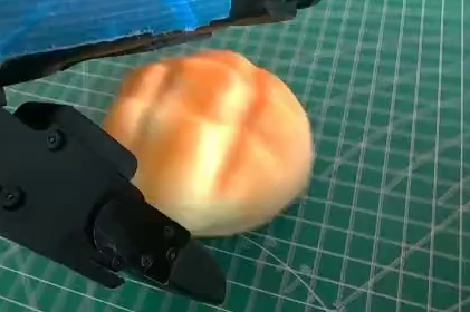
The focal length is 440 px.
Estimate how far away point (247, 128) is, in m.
0.145
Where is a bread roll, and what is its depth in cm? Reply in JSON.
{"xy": [211, 138], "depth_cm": 14.2}
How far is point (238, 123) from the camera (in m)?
0.146
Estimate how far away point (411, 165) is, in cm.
17.7
